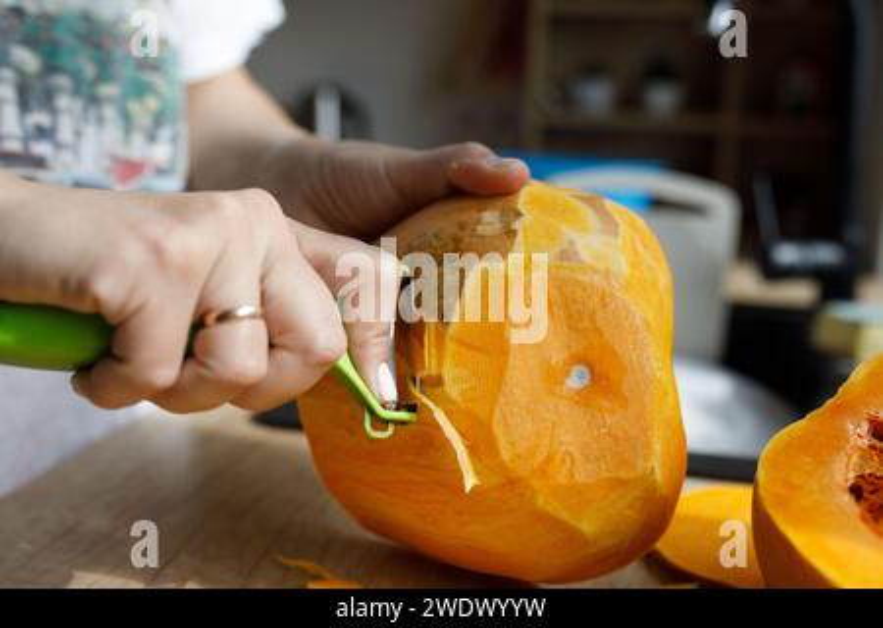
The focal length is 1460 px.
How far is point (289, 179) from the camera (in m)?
0.69
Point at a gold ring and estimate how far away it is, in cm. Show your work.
Pixel: (232, 314)
Edges: (203, 320), (261, 311)
Size in the image = √((261 − 203)² + (320 − 311)²) = 59 px
Real size ≈ 1.8 cm
Depth = focal length × real size ÷ size in the image = 1460 × 1.8 ÷ 59 = 44.5 cm
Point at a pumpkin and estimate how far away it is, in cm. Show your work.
Pixel: (520, 403)
Edges: (454, 564), (603, 199)
Size in the image = √((603 − 454)² + (564 − 199)²) = 394 px
Real size ≈ 14.2 cm
Depth = focal length × real size ÷ size in the image = 1460 × 14.2 ÷ 394 = 52.6 cm
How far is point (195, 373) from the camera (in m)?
0.45
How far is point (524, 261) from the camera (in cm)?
52.8
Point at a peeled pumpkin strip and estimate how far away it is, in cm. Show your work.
Pixel: (452, 440)
Edges: (411, 381), (475, 485)
Size in the image = √((475 − 411)² + (485 − 381)²) = 122 px
Real size ≈ 4.3 cm
Depth = focal length × real size ÷ size in the image = 1460 × 4.3 ÷ 122 = 51.5 cm
